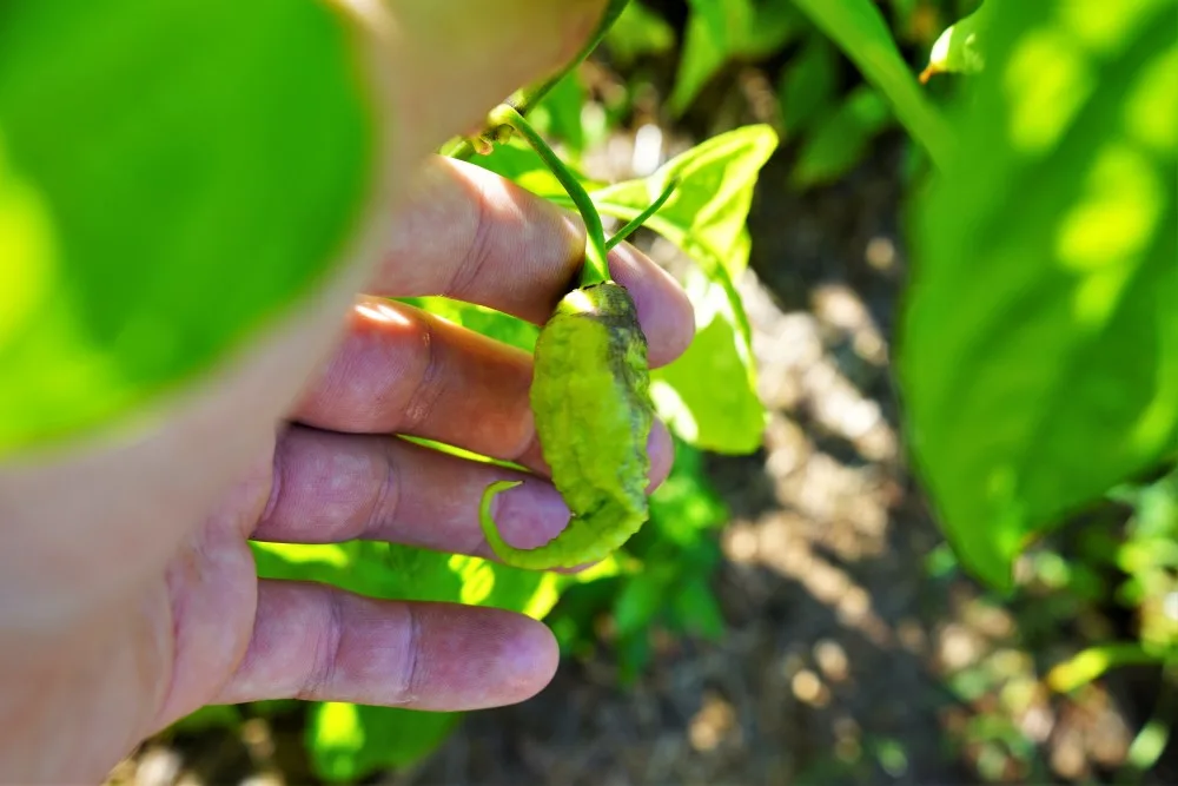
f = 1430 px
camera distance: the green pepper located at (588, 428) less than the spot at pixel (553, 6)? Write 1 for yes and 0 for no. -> 0
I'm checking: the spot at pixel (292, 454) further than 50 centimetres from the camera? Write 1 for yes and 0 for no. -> 0
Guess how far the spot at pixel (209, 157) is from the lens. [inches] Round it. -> 6
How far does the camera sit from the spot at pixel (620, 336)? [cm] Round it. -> 24
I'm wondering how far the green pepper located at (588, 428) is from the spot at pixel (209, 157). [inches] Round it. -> 4
